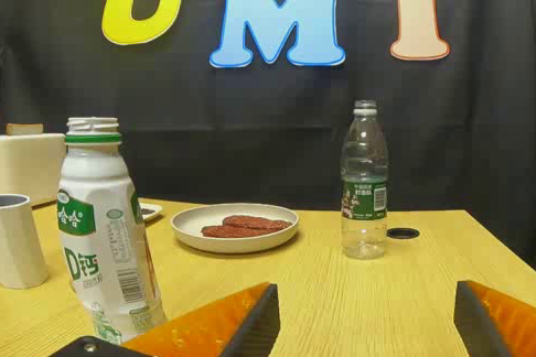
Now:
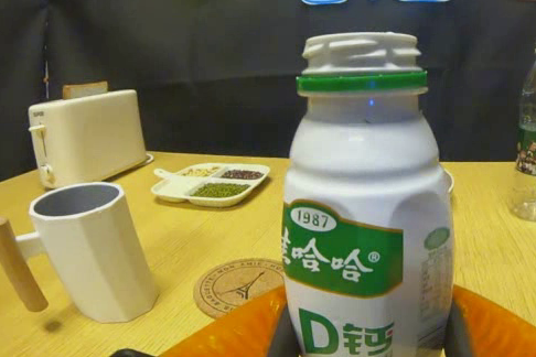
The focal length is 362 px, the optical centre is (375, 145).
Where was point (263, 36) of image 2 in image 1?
[175, 95]
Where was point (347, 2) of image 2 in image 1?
[249, 66]
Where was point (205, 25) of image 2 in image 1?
[130, 81]
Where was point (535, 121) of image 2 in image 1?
[350, 173]
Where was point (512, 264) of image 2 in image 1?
[303, 292]
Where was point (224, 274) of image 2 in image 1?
hidden
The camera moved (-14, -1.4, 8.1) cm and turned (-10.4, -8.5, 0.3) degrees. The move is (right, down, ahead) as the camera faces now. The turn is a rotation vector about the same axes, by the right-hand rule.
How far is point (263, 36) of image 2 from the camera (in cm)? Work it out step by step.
In image 1: (175, 95)
Lens distortion: too large to triangulate
Estimated depth ≈ 83.7 cm
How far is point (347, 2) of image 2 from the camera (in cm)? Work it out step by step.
In image 1: (249, 66)
Lens distortion: too large to triangulate
Estimated depth ≈ 81.0 cm
